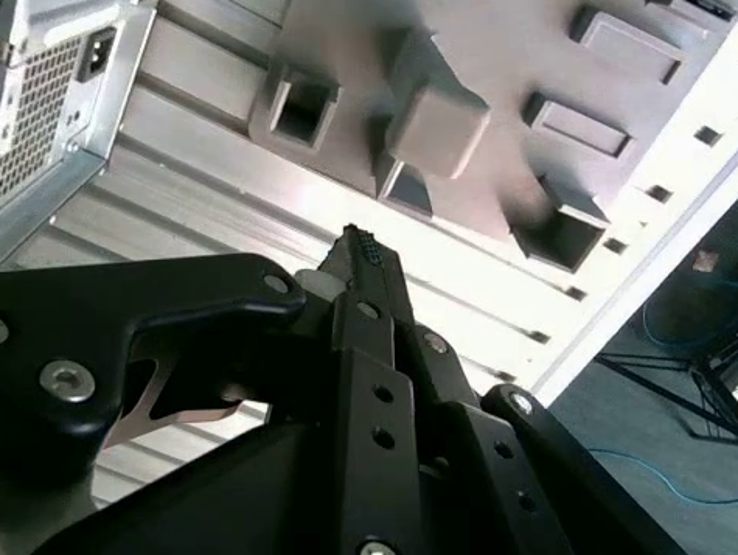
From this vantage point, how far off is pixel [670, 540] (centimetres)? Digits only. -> 9.8
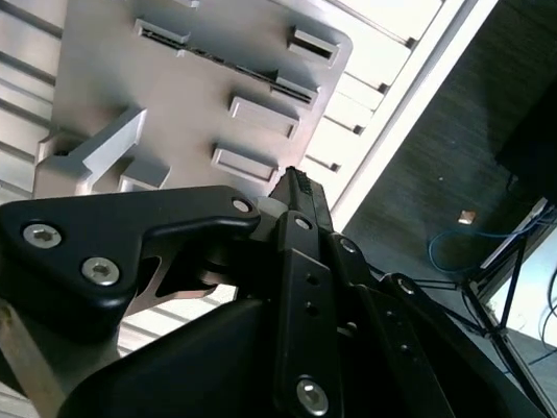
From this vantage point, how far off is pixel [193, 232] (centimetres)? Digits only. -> 10.0
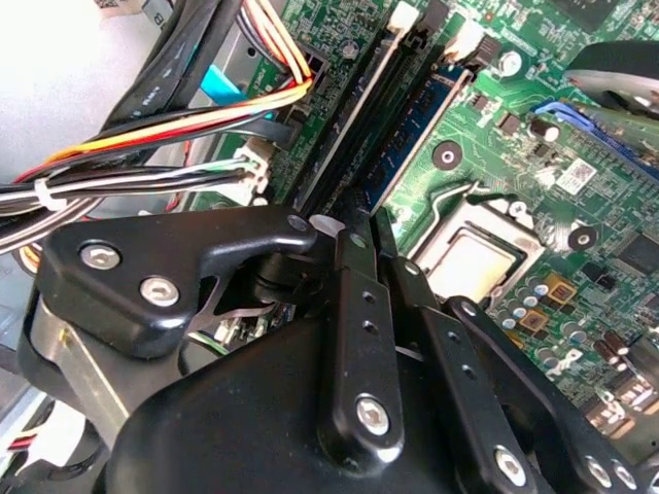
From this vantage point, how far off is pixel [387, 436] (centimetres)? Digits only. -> 6.2
